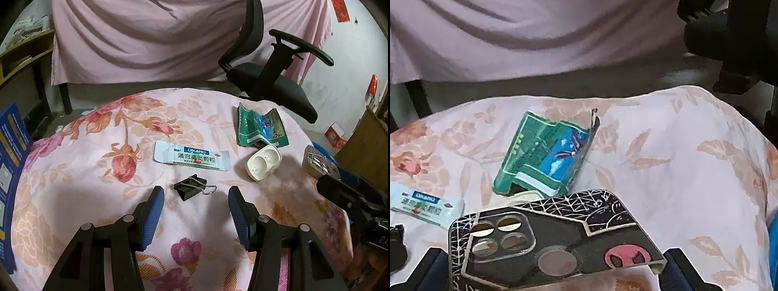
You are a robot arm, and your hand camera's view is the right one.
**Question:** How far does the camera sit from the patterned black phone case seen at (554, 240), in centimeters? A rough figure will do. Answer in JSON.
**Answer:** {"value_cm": 11}

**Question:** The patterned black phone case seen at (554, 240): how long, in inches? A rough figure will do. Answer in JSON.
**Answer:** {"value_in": 3}

